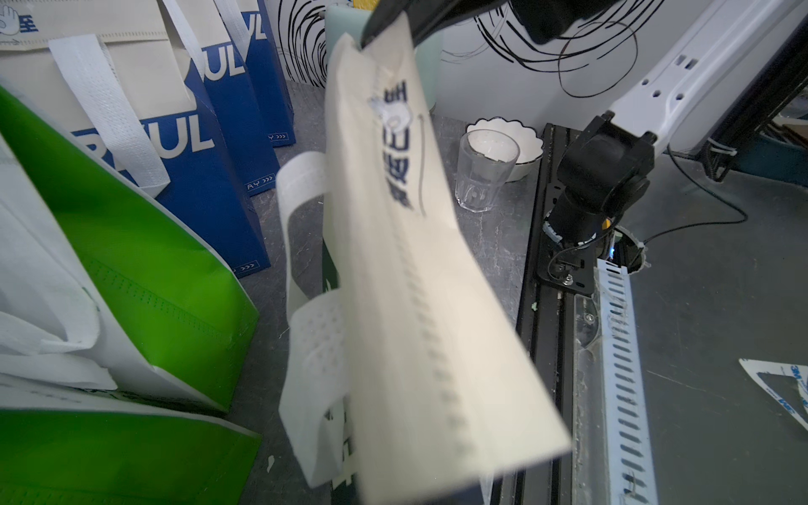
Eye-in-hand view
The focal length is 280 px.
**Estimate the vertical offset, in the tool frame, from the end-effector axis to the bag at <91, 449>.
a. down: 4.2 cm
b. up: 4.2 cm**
a.

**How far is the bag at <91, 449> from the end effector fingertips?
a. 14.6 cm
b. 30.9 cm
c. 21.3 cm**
a.

